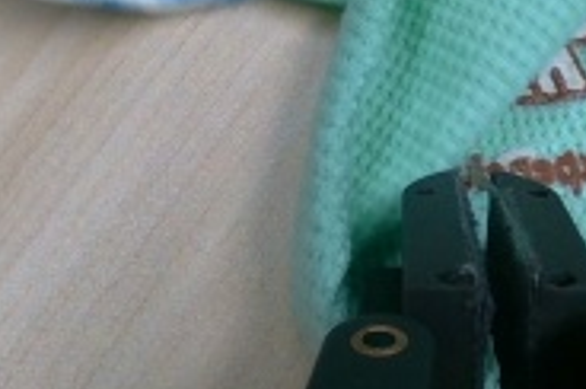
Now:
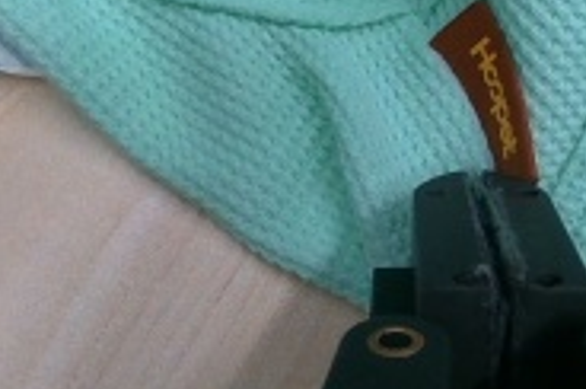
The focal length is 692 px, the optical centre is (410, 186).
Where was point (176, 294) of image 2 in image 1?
[131, 50]
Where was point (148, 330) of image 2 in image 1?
[104, 77]
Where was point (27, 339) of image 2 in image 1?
out of view
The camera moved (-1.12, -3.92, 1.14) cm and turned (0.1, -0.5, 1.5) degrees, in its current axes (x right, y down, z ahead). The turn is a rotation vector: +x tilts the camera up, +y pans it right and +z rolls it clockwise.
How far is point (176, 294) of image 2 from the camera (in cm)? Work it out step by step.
Same point in image 1: (131, 50)
Lens distortion: small
Without the rotation = (131, 50) rotated by (-0.1, 0.5, -1.5) degrees = (135, 59)
Disparity in y = 59 - 294 = -235 px
Pixels from centre = 59 - 186 = -127 px
Depth = (focal length · move down - pixels from centre · move ahead) / disparity = (692 · (-3.92) - (-127) · 1.14) / (-235) = (-2712.64 - (-144.78)) / (-235) = -2567.86 / (-235) = 10.9 cm
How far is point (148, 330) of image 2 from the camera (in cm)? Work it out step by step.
Same point in image 1: (104, 77)
Lens distortion: small
Without the rotation = (104, 77) rotated by (-0.1, 0.5, -1.5) degrees = (109, 87)
Disparity in y = 87 - 330 = -243 px
Pixels from centre = 87 - 186 = -99 px
Depth = (focal length · move down - pixels from centre · move ahead) / disparity = (692 · (-3.92) - (-99) · 1.14) / (-243) = (-2712.64 - (-112.86)) / (-243) = -2599.78 / (-243) = 10.7 cm
